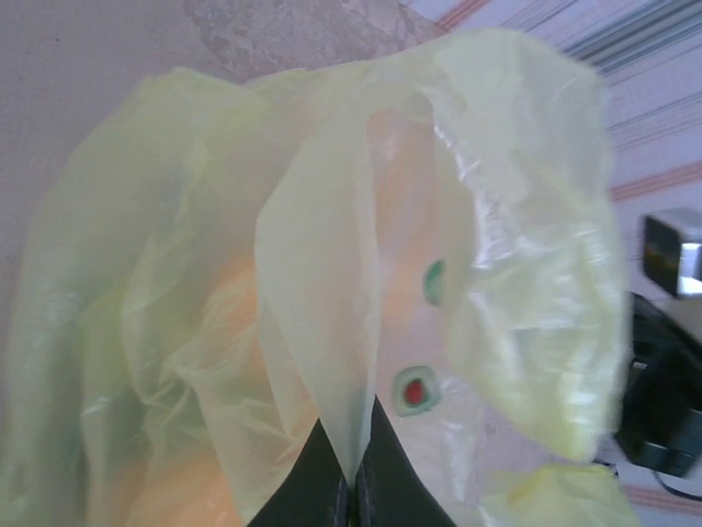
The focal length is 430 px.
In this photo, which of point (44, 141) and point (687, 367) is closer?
point (687, 367)

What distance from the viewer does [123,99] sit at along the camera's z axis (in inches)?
11.93

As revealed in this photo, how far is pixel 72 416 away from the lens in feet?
0.753

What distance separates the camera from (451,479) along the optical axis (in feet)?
1.454

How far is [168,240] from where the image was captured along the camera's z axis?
273 mm

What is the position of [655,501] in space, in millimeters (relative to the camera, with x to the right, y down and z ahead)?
(527, 410, 723)

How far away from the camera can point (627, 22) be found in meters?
0.707

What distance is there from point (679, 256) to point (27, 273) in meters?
0.358

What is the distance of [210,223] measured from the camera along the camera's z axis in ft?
0.929

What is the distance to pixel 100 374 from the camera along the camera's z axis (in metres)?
0.236

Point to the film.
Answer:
[329,329]

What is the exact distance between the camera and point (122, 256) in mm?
261

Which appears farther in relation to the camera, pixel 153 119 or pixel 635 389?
pixel 153 119

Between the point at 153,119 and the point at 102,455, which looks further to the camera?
the point at 153,119

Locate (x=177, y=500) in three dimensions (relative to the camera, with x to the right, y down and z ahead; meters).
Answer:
(-0.089, 0.126, 0.223)

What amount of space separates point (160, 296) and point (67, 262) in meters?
0.056

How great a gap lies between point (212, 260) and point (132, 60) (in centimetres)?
16.9

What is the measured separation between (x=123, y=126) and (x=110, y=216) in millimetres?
72
